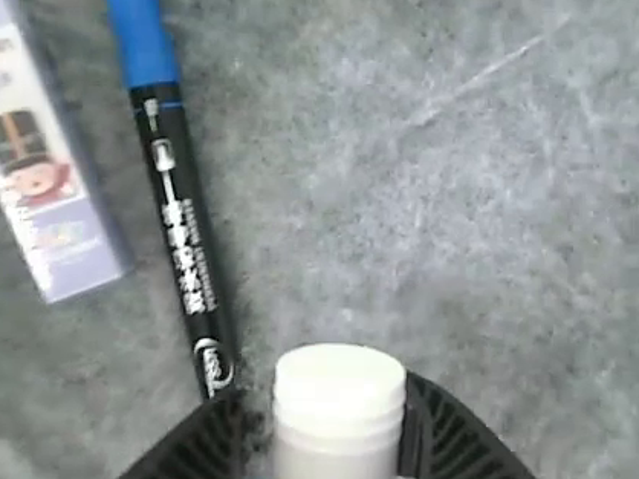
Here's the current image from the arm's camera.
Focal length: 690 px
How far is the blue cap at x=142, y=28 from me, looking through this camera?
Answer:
15.2 cm.
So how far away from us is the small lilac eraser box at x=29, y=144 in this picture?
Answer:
14.7 cm.
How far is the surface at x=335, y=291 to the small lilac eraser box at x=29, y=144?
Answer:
7.1 cm.
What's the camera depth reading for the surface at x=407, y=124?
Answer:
15.9 cm.
